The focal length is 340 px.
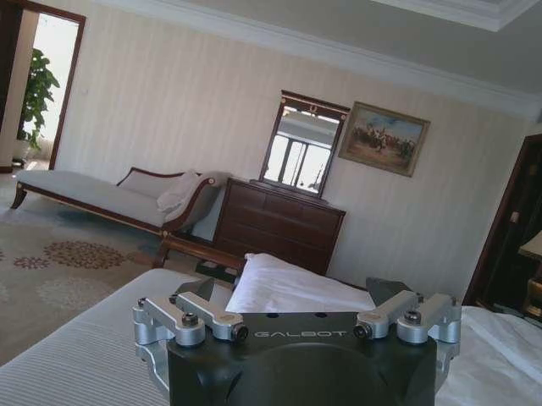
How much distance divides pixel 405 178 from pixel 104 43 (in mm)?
3597

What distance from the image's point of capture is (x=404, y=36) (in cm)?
288.5

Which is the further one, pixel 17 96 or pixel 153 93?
pixel 17 96

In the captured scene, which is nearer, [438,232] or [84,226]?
[84,226]

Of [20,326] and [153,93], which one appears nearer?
[20,326]

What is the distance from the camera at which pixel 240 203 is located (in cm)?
322.1

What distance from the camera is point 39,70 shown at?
454.8 cm

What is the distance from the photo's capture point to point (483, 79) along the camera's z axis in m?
3.30

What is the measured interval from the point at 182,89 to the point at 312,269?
237.7 centimetres

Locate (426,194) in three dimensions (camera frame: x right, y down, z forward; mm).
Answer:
(1624, -138, 3526)

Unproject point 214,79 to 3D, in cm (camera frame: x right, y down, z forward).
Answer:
(-63.1, -138.7, 359.8)

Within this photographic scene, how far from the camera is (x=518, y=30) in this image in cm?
235.7

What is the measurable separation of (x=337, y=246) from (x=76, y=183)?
107.94 inches

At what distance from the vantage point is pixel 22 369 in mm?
826

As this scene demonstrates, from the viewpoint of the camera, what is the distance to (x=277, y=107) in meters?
3.57

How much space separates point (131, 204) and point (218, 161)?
3.419ft

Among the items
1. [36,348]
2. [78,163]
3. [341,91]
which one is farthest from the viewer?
[78,163]

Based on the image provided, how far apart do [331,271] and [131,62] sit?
3199mm

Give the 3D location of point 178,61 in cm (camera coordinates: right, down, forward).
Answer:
(-103.2, -159.9, 361.1)

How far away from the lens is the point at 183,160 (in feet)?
12.18

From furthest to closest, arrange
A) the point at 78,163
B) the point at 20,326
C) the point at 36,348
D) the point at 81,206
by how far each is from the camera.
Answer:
the point at 78,163 > the point at 81,206 > the point at 20,326 > the point at 36,348

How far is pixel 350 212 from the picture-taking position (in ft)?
11.85

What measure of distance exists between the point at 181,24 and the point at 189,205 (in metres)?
2.06
